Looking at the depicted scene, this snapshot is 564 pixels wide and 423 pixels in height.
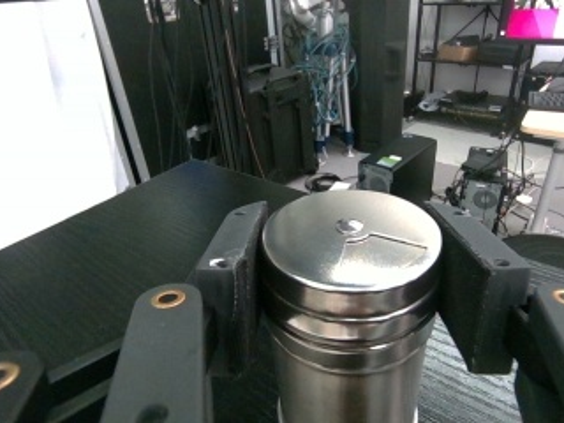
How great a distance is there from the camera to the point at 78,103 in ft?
5.309

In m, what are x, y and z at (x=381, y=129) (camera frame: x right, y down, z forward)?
(0.614, -0.503, 2.311)

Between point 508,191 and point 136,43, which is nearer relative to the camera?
point 508,191

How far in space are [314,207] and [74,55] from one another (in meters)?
1.794

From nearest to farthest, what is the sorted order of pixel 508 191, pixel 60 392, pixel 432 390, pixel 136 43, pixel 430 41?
pixel 60 392 < pixel 432 390 < pixel 508 191 < pixel 136 43 < pixel 430 41

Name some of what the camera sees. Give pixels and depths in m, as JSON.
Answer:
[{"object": "shiny metal can", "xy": [351, 291], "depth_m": 0.066}]

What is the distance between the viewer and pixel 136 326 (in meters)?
0.062

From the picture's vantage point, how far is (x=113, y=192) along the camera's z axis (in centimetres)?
181.7

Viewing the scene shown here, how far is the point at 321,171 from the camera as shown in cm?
231.0

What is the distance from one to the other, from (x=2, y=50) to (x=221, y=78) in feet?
2.631

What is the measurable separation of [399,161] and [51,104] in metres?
1.386

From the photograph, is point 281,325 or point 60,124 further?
point 60,124

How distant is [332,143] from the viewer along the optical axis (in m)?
2.615

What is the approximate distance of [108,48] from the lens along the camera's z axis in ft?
5.470

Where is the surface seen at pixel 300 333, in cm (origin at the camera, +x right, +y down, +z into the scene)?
(0.4, 2.3, 7.3)

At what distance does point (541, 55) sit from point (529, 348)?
121.41 inches

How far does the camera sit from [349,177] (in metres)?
2.215

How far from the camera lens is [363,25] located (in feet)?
6.863
